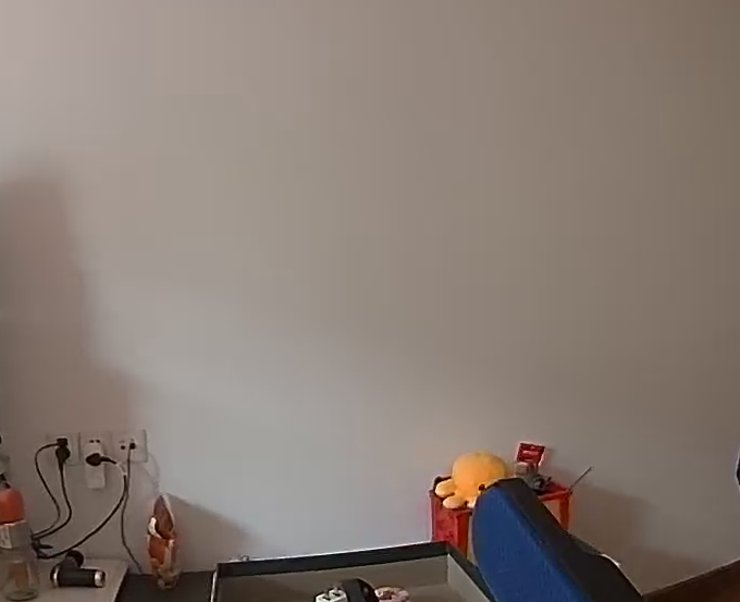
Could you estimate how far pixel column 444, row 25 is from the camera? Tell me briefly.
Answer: Pixel column 444, row 25 has a depth from the camera of 1.831 m.
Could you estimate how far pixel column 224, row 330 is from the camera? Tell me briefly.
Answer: Pixel column 224, row 330 has a depth from the camera of 1.632 m.
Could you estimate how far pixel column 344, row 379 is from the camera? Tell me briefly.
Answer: Pixel column 344, row 379 has a depth from the camera of 1.693 m.
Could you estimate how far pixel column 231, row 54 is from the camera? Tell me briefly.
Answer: Pixel column 231, row 54 has a depth from the camera of 1.685 m.
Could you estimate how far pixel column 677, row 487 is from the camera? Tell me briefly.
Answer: Pixel column 677, row 487 has a depth from the camera of 1.919 m.
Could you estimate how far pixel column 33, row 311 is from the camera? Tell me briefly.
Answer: Pixel column 33, row 311 has a depth from the camera of 1.524 m.
